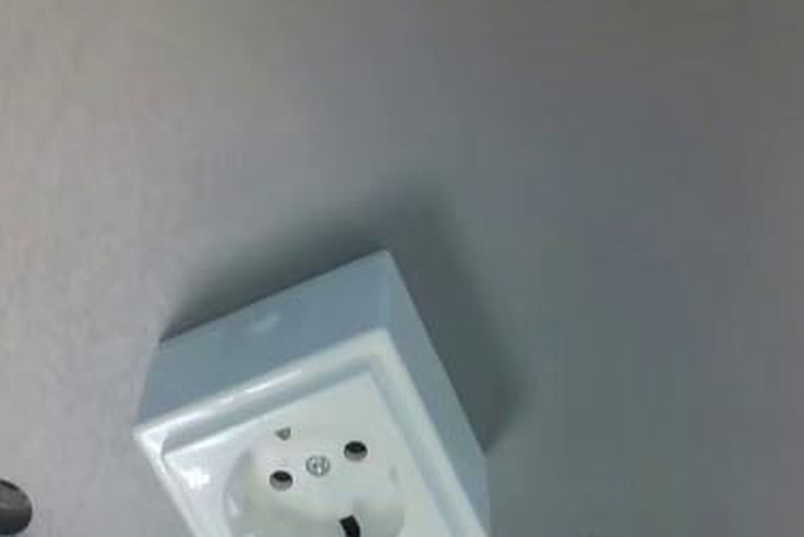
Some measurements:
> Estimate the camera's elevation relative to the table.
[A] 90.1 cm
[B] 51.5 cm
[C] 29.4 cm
[C] 29.4 cm
